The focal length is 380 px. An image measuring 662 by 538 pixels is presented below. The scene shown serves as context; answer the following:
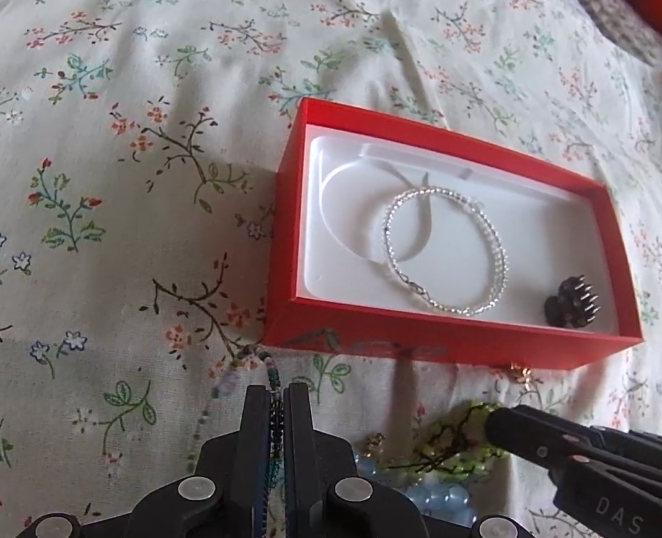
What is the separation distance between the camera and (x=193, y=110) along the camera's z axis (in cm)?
22.6

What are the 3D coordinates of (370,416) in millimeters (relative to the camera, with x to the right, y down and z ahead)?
(19, 67, 198)

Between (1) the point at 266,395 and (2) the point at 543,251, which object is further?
(2) the point at 543,251

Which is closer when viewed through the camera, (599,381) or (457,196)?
(457,196)

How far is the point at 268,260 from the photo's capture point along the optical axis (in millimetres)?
209

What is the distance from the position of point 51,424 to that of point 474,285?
0.188 m

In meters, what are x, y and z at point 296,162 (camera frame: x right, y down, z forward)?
(-0.013, -0.041, 0.174)

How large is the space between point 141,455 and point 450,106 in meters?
0.280

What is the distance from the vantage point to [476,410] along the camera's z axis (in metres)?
0.208

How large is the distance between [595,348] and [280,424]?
0.167 meters

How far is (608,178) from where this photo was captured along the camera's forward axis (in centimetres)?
33.3

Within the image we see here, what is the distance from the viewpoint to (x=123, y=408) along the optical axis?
0.160m

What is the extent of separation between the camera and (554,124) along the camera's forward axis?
345 mm

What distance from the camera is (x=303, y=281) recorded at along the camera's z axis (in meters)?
0.169

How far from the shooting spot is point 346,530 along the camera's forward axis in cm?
7.3

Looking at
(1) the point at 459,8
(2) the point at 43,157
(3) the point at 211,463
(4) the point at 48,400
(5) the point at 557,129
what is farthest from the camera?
(1) the point at 459,8

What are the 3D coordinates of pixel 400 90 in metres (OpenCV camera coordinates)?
(0.049, -0.119, 0.288)

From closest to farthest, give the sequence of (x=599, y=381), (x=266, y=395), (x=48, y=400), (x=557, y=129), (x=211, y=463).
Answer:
(x=211, y=463)
(x=266, y=395)
(x=48, y=400)
(x=599, y=381)
(x=557, y=129)

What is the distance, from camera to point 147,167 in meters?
0.204

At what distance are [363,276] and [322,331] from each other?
0.094 feet

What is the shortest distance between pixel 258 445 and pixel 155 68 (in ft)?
0.737

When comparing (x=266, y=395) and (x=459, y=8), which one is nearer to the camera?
(x=266, y=395)
